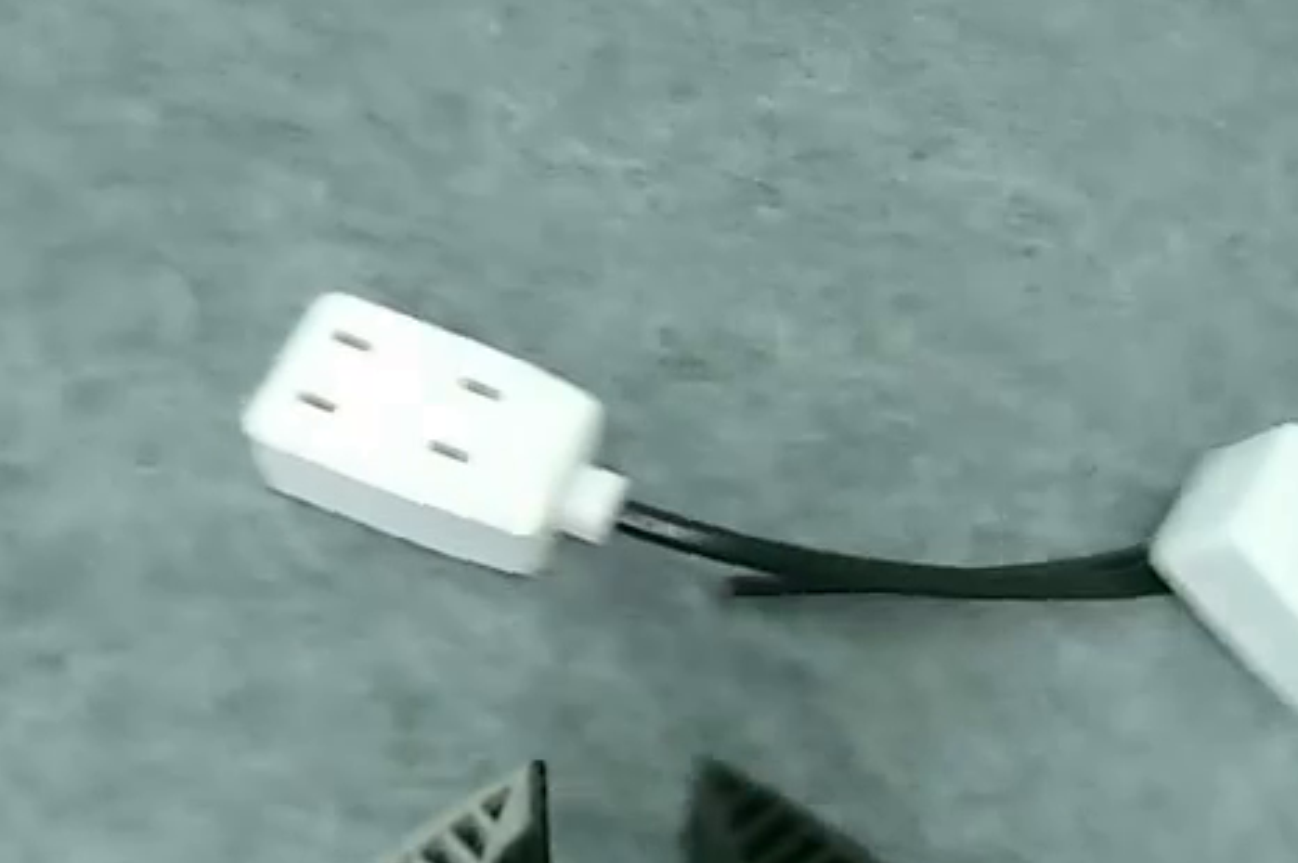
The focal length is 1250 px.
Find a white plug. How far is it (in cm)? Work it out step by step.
Position in the image: (391, 421)
Endpoints: (271, 376), (617, 508)
Span in the image = √((617 − 271)² + (508 − 376)²) = 370 px
Real span ≈ 5.7 cm
Distance from the camera = focal length × real span ÷ span in the image = 1250 × 5.7 ÷ 370 = 19.3 cm
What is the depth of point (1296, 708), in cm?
22.3
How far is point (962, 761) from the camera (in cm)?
20.7
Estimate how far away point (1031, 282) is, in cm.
25.9
